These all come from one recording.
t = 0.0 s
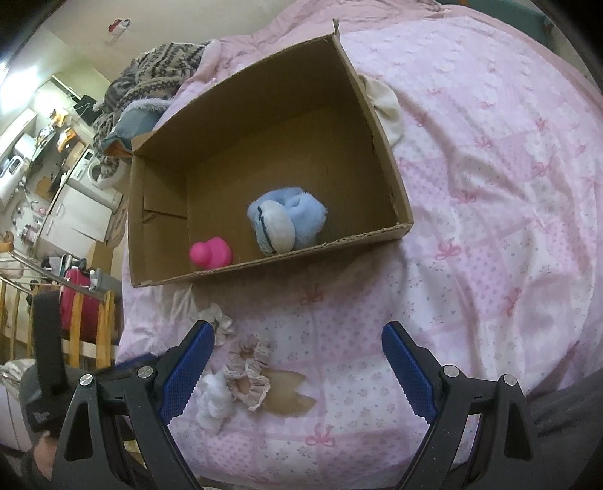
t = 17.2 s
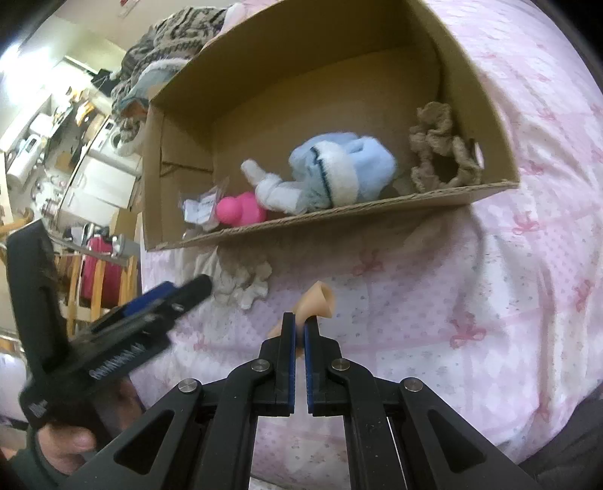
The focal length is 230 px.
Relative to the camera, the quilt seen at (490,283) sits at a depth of 11.3 centimeters.
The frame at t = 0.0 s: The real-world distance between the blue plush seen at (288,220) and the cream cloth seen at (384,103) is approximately 22.6 centimeters.
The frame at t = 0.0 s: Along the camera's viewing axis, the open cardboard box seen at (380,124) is 12.3 centimeters out.
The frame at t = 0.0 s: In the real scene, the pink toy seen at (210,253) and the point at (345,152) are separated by 19.4 centimeters, point to point.
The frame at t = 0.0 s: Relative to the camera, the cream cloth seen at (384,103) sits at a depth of 24.2 centimeters.
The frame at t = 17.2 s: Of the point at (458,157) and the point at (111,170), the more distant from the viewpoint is the point at (111,170).
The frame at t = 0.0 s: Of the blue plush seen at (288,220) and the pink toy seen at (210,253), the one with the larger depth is the pink toy.
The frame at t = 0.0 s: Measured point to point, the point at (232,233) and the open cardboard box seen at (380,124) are 21.6 centimeters apart.
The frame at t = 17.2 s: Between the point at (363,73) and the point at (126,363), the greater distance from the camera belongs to the point at (363,73).
